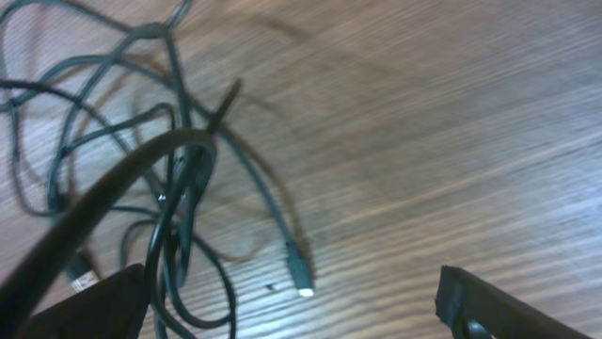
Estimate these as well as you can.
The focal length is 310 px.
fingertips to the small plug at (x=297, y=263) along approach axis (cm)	7
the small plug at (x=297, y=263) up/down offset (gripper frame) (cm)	down by 5
